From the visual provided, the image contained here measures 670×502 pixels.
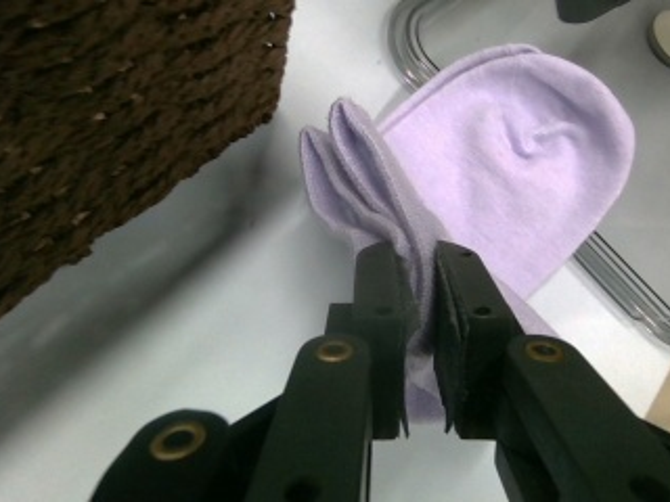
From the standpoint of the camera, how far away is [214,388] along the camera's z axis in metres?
0.14

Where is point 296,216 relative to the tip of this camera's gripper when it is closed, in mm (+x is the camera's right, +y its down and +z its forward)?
(-32, -20, 51)

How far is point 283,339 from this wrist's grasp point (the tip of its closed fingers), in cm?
5.7

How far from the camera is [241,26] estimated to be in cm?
11.5

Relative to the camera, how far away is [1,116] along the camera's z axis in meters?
0.09

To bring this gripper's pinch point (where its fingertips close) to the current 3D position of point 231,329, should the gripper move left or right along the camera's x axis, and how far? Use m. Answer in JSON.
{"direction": "left", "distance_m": 0.052}

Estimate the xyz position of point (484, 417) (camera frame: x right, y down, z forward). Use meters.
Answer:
(0.024, 0.026, 0.070)

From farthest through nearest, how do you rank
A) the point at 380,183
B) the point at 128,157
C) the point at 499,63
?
the point at 499,63 > the point at 128,157 > the point at 380,183

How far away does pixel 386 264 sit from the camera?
8.6 cm

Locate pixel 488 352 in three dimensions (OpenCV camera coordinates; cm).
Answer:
(2.4, 1.6, 6.9)

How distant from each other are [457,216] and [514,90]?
0.05m

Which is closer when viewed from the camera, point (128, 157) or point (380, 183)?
point (380, 183)

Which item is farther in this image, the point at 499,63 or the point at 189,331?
the point at 499,63

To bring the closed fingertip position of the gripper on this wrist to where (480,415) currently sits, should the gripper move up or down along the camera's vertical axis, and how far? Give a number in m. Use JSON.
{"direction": "down", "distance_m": 0.019}

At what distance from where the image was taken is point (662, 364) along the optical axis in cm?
17.7

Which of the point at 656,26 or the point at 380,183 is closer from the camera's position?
the point at 380,183

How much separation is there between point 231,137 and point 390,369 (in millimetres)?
114

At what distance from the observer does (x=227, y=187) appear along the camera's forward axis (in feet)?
0.53

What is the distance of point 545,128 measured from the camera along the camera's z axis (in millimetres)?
167

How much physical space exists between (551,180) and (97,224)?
0.15 meters

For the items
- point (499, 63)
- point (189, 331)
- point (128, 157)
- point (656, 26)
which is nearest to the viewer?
point (128, 157)

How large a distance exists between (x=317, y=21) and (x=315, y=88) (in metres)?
0.03

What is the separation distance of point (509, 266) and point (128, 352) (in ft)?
0.42

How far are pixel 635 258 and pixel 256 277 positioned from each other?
0.527 feet

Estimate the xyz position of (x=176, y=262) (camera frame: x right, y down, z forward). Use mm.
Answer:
(-50, 4, 151)

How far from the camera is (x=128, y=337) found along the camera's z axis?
142 mm

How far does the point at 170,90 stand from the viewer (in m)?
0.12
